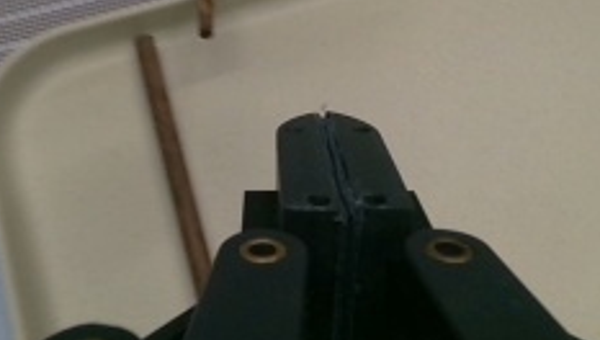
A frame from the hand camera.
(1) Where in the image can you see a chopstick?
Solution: x=171, y=158
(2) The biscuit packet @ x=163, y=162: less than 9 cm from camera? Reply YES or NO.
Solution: I don't see a biscuit packet.
